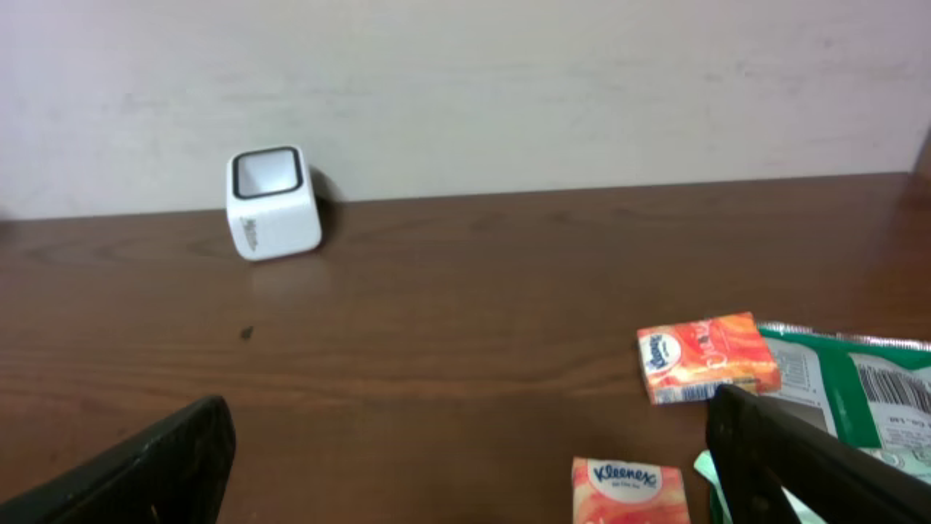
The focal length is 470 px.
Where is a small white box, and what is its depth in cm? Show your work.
Location: (272, 216)
Opposite edges: (227, 211), (313, 194)
Apparent size = sqrt((313 - 227)^2 + (211 - 194)^2) = 88 px
True size: about 8.6 cm
Distance = focal length * true size / apparent size = 470 * 8.6 / 88 = 45.9 cm
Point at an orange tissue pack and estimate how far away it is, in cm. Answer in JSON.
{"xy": [706, 354], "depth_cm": 29.1}
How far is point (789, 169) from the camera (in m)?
0.601
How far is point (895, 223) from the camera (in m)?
0.491
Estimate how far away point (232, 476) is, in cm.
28.0
